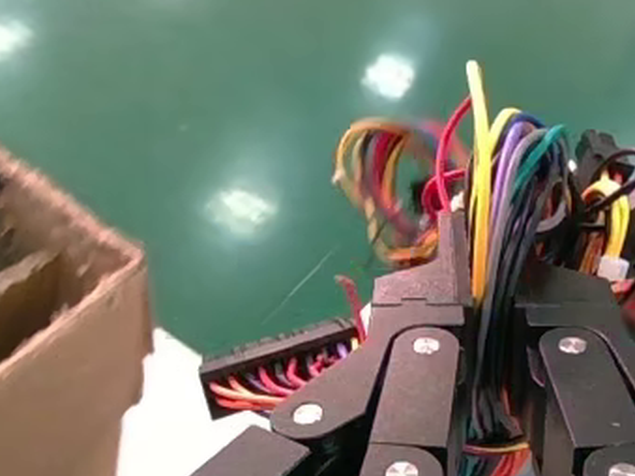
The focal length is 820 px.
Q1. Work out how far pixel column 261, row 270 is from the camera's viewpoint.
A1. Roughly 173.7 centimeters from the viewpoint.

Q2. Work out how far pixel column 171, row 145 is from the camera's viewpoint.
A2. Roughly 192.1 centimeters from the viewpoint.

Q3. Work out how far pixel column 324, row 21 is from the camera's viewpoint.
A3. Roughly 240.1 centimeters from the viewpoint.

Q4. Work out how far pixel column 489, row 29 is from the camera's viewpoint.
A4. Roughly 262.5 centimeters from the viewpoint.

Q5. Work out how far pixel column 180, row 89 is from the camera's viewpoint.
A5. Roughly 206.1 centimeters from the viewpoint.

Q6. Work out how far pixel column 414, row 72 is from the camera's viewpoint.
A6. Roughly 234.8 centimeters from the viewpoint.

